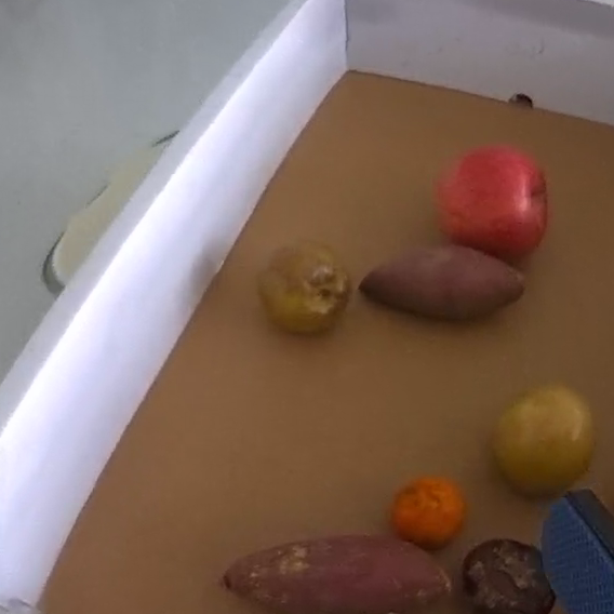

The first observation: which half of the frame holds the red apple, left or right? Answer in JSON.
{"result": "right"}
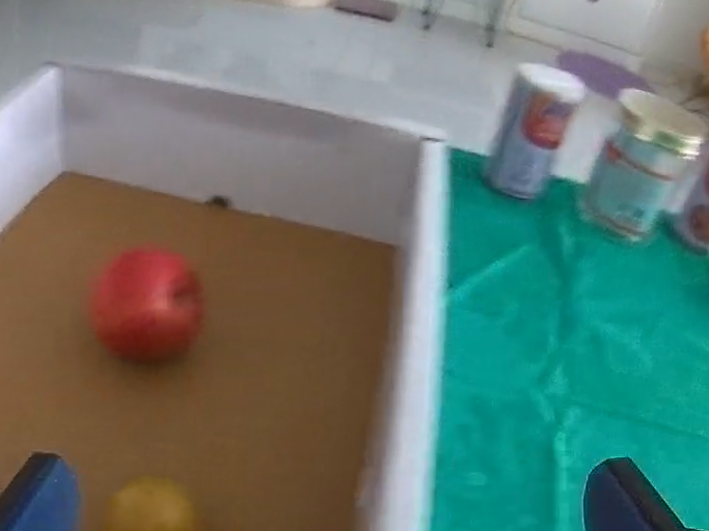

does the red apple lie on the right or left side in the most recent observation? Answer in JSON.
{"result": "left"}
